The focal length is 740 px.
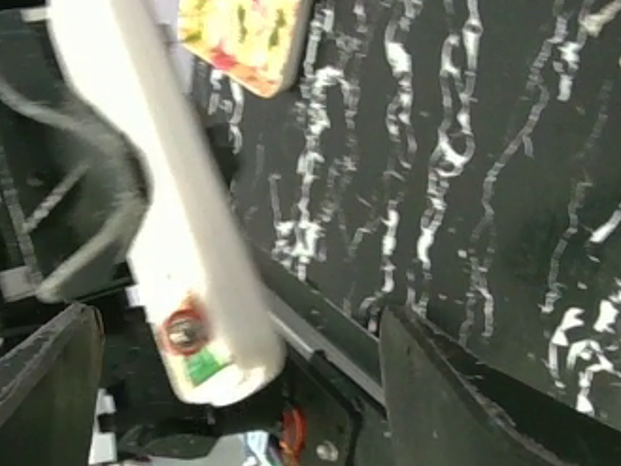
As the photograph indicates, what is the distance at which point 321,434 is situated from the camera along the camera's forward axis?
0.525 m

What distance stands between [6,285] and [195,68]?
0.517 meters

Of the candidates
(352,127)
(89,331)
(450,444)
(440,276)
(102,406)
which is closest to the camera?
(450,444)

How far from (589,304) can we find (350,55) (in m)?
0.238

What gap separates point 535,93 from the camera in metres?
0.370

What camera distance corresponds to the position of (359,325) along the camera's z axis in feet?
1.639

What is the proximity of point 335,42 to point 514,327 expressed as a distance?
239mm

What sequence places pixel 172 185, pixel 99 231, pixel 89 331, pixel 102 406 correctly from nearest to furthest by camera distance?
pixel 89 331
pixel 172 185
pixel 99 231
pixel 102 406

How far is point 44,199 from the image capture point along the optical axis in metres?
0.232

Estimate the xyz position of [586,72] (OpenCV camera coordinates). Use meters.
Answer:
(0.125, -0.073, 0.345)

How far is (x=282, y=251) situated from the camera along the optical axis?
0.586 meters

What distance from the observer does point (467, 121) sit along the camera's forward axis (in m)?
0.409

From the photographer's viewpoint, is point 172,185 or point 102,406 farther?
point 102,406

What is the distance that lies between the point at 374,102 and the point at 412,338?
14.61 inches

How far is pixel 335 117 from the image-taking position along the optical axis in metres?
0.518

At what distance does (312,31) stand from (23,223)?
356mm

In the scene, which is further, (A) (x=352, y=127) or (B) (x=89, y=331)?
(A) (x=352, y=127)

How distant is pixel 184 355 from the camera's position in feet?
0.555

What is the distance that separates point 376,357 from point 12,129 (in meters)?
0.311

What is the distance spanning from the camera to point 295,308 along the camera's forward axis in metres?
0.576

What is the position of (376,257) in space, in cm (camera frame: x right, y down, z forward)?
(4.2, 1.6, 48.3)

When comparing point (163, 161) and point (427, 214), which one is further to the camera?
point (427, 214)

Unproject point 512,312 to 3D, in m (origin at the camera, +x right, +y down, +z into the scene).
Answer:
(0.103, 0.040, 0.387)
